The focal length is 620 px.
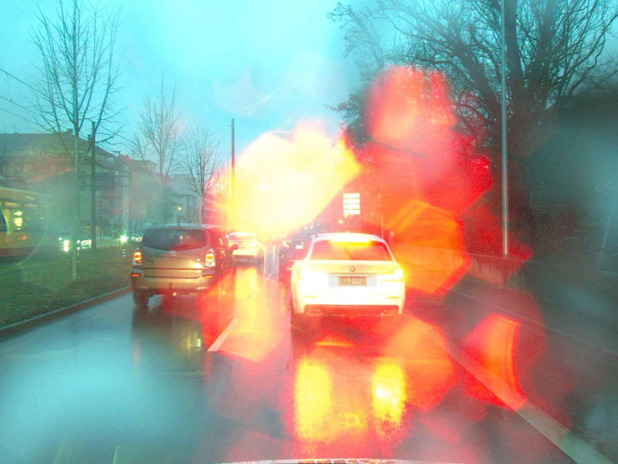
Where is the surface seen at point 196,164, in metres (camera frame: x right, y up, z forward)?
(-6.41, 3.67, 35.43)

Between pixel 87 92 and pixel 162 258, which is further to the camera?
pixel 87 92

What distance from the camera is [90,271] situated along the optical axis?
21.1 meters

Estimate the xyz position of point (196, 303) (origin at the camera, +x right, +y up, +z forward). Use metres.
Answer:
(-2.08, -1.26, 11.58)

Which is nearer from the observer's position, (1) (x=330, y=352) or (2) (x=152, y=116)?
(1) (x=330, y=352)

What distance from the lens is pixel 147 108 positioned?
25.3 m

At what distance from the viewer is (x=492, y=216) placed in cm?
2074

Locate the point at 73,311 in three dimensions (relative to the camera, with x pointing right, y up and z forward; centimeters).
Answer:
(-420, -136, 1119)

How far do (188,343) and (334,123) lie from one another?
5699cm

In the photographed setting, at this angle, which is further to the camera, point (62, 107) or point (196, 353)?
point (62, 107)

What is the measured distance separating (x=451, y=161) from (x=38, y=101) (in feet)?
64.0

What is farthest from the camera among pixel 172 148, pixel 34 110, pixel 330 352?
pixel 172 148

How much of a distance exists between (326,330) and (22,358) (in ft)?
13.1

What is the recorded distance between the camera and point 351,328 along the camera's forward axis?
9144 mm

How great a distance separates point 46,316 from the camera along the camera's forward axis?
33.8ft

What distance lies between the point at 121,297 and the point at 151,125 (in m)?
15.3

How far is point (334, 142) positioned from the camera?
220 ft

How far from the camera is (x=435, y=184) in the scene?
29.0m

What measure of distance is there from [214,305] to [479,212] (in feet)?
39.8

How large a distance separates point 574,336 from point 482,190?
1317 centimetres

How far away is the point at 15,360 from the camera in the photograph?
734 cm

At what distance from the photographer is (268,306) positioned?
9104 mm

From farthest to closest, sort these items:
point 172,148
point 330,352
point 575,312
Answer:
point 172,148
point 575,312
point 330,352
